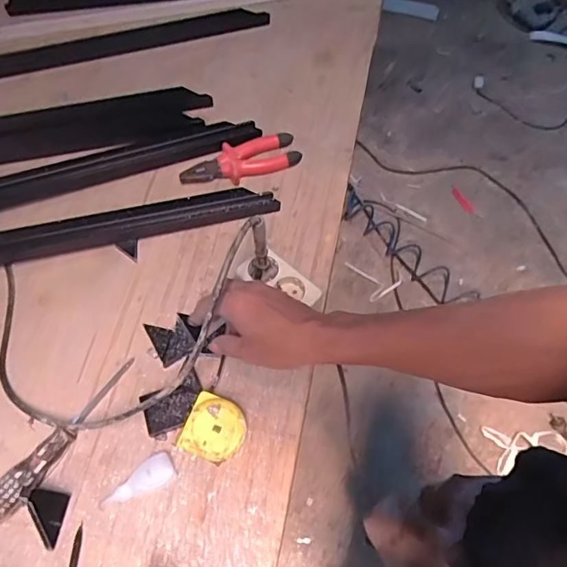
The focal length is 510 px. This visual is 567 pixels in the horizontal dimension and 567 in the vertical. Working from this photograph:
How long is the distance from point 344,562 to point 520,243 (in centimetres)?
108.6

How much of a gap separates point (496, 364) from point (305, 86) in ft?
1.914

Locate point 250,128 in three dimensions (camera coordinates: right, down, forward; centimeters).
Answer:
(-4.9, -23.0, 76.3)

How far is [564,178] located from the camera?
171.9 cm

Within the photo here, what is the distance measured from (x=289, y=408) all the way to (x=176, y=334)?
0.163m

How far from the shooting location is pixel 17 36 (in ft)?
2.987

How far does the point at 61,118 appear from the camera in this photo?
0.792 metres

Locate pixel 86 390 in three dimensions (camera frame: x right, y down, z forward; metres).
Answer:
(-0.236, 0.128, 0.616)

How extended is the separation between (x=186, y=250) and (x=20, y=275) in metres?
0.218

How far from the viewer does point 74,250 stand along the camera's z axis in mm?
695

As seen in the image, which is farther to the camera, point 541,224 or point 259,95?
point 541,224

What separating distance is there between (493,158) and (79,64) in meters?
1.460

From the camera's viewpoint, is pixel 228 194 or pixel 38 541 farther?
pixel 228 194

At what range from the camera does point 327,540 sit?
1240 mm

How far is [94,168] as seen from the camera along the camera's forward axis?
0.739 meters

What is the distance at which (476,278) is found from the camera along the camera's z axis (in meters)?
1.586

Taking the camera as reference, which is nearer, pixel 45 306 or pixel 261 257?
pixel 261 257

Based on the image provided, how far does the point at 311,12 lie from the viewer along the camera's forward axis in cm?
92.4

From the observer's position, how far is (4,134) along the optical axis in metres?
0.782

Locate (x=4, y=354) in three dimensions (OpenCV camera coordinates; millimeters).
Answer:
(-345, 88, 636)

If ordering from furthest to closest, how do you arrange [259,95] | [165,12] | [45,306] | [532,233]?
[532,233] > [165,12] > [259,95] > [45,306]

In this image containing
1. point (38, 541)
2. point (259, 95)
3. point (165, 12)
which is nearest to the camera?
point (38, 541)

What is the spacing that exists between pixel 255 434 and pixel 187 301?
190mm
